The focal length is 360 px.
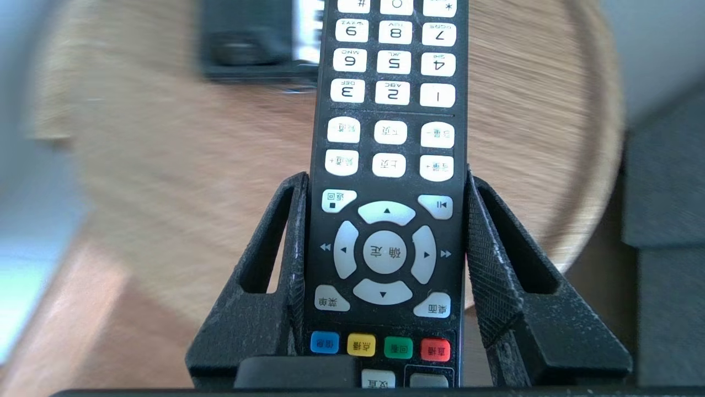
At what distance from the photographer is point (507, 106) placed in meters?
0.261

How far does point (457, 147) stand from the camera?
0.095 m

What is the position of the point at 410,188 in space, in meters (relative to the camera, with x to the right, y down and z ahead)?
(0.015, -0.003, 0.093)

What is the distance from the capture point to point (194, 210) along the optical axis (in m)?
0.260

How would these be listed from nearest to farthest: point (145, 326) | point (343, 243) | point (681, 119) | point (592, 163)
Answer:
point (343, 243) < point (592, 163) < point (145, 326) < point (681, 119)

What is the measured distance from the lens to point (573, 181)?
0.783 ft

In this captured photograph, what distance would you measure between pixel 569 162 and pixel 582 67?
0.077 m

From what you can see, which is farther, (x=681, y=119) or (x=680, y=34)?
(x=681, y=119)

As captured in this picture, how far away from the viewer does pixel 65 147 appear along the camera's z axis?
0.282 metres

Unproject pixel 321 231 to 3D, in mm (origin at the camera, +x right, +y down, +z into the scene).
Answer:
(-8, 9, 94)

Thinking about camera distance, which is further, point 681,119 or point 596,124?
point 681,119

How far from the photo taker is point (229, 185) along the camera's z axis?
26.2 cm

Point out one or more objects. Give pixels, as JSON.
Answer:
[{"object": "black remote control", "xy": [388, 137]}]

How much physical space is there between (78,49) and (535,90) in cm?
37.9

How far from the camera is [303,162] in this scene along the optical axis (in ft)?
0.832

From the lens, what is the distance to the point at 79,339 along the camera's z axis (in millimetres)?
294

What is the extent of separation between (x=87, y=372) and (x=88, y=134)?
0.203 meters
